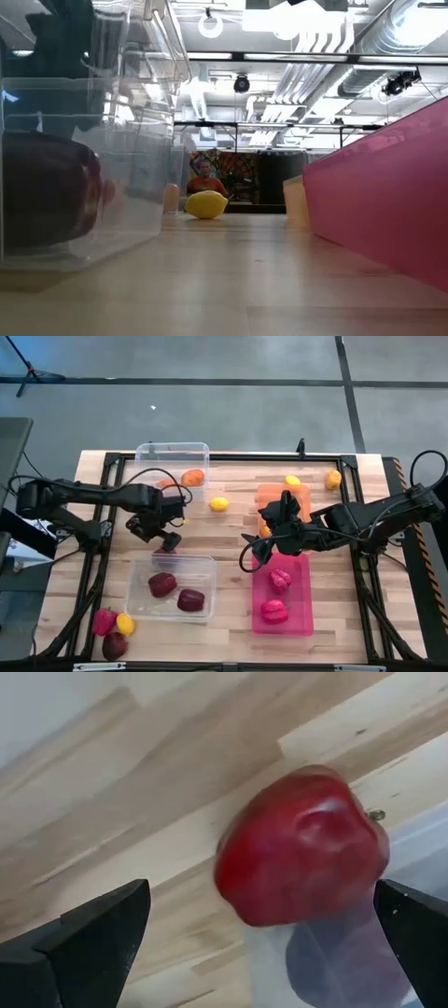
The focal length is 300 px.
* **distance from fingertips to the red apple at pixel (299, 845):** 0.03 m
